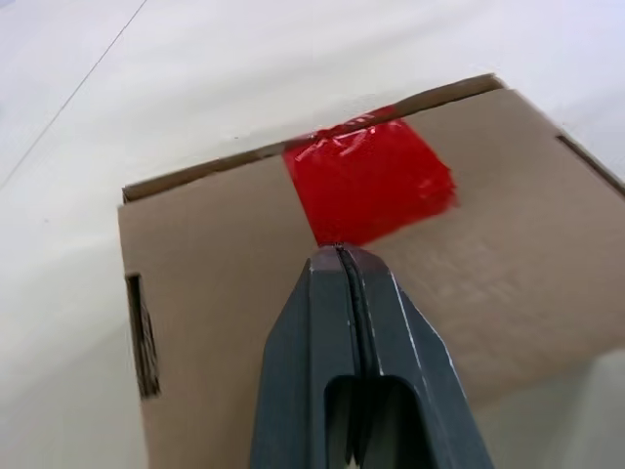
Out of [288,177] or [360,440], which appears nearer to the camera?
[360,440]

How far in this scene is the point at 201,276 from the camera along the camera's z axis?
10.2cm

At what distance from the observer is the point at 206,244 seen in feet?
0.351

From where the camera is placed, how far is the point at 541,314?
9.3cm

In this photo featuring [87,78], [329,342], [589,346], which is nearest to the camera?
[329,342]

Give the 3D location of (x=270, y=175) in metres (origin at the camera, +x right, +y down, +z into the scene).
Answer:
(-0.013, -0.019, 0.119)

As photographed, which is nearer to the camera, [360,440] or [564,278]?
[360,440]

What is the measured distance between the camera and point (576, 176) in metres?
0.113

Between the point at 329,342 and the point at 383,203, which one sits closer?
the point at 329,342

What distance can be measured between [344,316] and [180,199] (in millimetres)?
73

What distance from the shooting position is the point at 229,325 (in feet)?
0.309

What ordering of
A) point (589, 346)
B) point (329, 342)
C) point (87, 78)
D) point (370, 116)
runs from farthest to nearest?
point (87, 78)
point (370, 116)
point (589, 346)
point (329, 342)

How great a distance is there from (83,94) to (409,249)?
0.265 m

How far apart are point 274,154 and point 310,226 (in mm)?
31

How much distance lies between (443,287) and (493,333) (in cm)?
1.6

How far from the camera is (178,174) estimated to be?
12.7 cm

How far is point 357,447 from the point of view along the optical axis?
6.3 cm

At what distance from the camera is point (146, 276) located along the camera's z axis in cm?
10.3

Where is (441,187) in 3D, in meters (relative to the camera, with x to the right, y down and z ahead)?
(0.038, -0.015, 0.113)

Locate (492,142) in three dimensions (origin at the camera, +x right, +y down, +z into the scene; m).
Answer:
(0.057, -0.030, 0.121)

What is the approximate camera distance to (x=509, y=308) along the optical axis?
94 millimetres

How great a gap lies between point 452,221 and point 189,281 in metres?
0.073

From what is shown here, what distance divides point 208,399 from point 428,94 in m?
0.123
